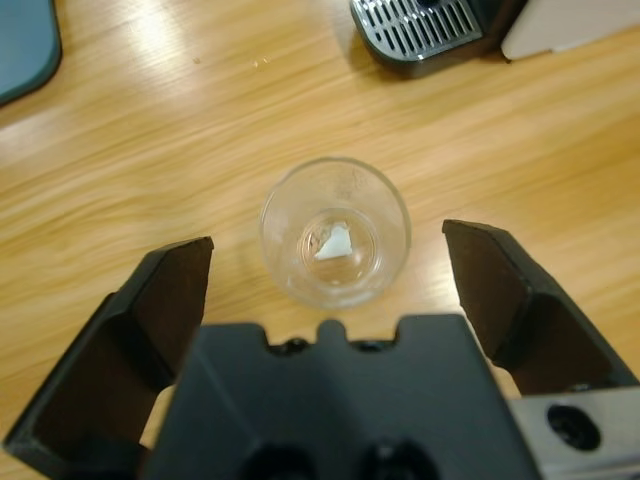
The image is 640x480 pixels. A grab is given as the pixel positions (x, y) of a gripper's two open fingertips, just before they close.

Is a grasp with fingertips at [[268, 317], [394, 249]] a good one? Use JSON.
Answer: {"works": false, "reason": "finger_hits_object"}

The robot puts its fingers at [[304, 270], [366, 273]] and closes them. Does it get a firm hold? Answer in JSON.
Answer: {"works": false, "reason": "too_narrow"}

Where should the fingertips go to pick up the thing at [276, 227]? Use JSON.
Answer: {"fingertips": [[258, 240], [408, 278]]}

